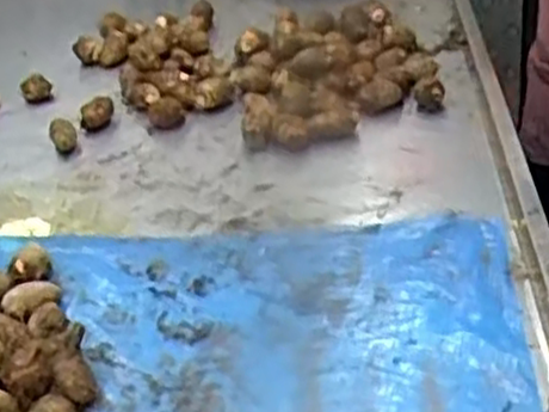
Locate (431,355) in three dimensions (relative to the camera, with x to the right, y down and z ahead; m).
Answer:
(0.133, 0.127, 0.738)

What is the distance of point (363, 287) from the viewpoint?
0.815 m

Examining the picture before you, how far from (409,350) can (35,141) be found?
1.920 ft

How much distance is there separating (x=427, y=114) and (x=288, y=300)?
339 mm

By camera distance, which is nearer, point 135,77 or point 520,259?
point 520,259

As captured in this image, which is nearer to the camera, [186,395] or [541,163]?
[186,395]

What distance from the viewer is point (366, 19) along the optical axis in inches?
45.32

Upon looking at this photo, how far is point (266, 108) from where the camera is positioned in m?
1.050

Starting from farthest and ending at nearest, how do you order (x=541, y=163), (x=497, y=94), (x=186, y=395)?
(x=541, y=163)
(x=497, y=94)
(x=186, y=395)

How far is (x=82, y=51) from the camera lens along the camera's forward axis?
1251 millimetres

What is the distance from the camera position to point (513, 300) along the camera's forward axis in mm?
783

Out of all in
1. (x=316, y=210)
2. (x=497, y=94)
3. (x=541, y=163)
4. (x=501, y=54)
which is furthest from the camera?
(x=501, y=54)

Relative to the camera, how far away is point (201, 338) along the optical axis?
79.3cm

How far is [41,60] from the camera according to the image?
1.278 meters

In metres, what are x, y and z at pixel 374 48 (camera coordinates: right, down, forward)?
(0.127, -0.201, 1.111)

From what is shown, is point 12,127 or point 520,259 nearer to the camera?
point 520,259

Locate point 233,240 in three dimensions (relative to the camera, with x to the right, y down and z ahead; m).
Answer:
(-0.043, 0.036, 0.906)

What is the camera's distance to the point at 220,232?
3.018 feet

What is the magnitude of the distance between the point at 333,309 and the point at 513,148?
310 mm

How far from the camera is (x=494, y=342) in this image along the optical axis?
73.8 cm

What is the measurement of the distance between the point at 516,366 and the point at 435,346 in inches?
2.75

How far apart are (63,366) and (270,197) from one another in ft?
1.038

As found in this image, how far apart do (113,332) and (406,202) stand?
1.088 feet
